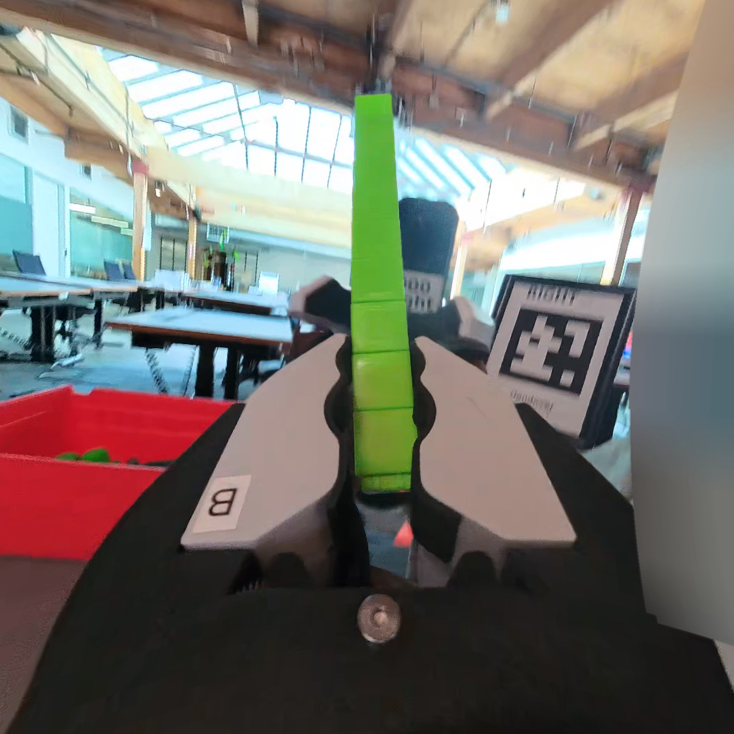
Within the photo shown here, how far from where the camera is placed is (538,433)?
8.3cm

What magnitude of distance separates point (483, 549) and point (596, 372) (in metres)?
0.692

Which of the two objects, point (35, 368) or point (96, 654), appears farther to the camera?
point (35, 368)

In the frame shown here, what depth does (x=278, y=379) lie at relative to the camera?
103 millimetres

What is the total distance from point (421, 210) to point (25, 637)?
404mm

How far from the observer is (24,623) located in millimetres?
280

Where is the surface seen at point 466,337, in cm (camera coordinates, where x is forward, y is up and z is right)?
(12.0, 0.9, 3.3)

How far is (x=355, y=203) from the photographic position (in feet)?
0.469

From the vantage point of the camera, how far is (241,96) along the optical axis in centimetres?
487.7

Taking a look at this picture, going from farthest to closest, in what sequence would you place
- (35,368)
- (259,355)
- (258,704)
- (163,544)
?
1. (35,368)
2. (259,355)
3. (163,544)
4. (258,704)

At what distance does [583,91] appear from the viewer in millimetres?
3610

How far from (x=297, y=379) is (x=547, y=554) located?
0.072 m

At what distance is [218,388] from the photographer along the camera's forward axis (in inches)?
143.97

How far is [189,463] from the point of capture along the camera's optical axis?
0.260ft

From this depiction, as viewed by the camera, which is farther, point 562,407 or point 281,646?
point 562,407

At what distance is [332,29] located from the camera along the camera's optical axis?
3398 millimetres

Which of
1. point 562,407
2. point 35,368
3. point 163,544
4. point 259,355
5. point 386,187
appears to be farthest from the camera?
point 35,368

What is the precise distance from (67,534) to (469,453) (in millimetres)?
405

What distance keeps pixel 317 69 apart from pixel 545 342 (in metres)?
4.124

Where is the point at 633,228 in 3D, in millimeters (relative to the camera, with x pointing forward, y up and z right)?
(4627, 1807, 3502)

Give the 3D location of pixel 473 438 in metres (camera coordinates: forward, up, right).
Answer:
(0.082, -0.016, 0.024)

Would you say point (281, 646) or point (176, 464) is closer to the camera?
point (281, 646)

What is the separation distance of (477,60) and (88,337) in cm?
511.0
